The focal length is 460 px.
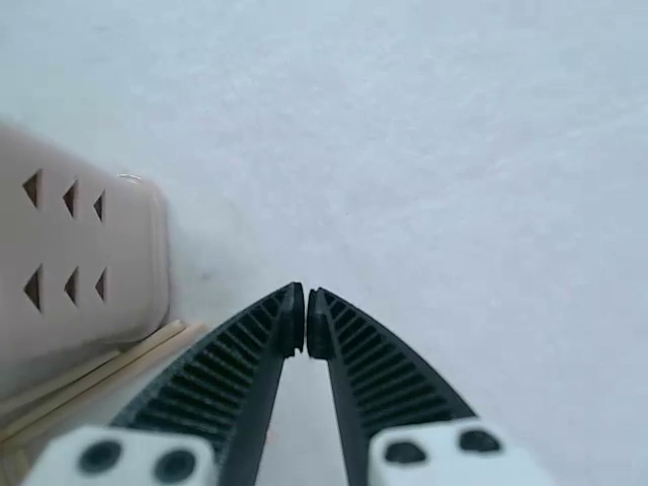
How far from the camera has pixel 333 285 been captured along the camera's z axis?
20.1 centimetres

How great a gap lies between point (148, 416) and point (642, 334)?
19.4cm

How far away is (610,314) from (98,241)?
7.89 inches

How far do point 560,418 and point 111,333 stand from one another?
7.15 inches

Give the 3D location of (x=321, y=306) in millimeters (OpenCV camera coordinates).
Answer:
(1, 19, 124)

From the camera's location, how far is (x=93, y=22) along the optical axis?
8.41 inches

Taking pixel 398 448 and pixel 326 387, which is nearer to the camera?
pixel 398 448

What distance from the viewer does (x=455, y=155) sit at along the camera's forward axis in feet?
0.645

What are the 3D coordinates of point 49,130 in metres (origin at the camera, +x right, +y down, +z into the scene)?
(-0.126, -0.050, 0.216)

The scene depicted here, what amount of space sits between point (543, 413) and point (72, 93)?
0.252 meters

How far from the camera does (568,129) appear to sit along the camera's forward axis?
0.192m

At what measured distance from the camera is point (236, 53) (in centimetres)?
20.6

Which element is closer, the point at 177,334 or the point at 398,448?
the point at 398,448

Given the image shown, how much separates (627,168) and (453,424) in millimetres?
161

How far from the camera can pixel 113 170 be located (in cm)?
21.2

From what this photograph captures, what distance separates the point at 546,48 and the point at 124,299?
0.651 ft

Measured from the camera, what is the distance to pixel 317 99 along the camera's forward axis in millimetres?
203

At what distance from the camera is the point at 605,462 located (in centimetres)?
18.9

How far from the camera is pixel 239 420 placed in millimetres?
88

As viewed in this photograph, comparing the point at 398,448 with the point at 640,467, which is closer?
the point at 398,448

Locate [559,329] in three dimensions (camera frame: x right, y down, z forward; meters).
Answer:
(0.100, 0.039, 0.192)
